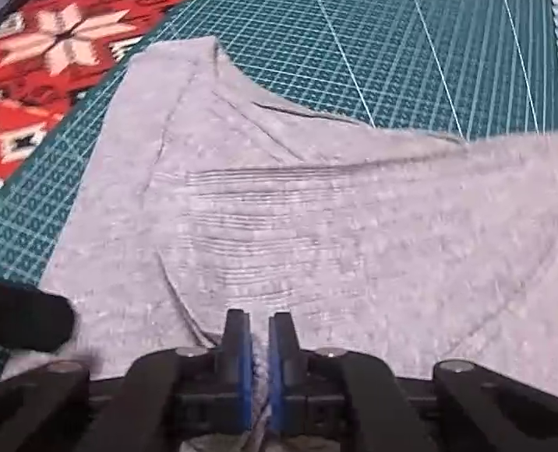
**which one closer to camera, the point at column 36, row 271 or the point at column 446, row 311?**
The point at column 446, row 311 is in front.

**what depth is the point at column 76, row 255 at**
Approximately 21.4 cm.

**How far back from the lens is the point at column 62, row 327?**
Maybe 16.6 cm.

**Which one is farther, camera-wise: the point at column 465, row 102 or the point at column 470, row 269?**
That's the point at column 465, row 102.

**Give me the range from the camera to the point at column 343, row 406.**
About 8.6 cm from the camera.

